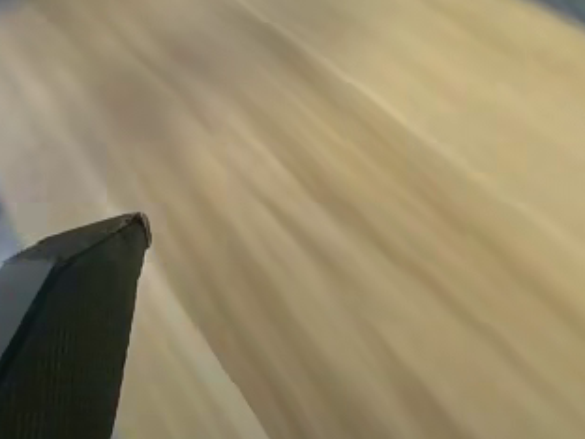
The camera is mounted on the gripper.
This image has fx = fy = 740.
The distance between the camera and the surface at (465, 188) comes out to 32 cm.
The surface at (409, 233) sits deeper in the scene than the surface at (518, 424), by 6 cm.
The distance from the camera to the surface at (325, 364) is 29 cm.
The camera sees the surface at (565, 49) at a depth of 35 cm.
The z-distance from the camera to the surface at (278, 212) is 35 cm.
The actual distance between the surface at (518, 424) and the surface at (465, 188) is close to 11 cm.
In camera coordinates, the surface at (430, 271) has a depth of 30 cm.
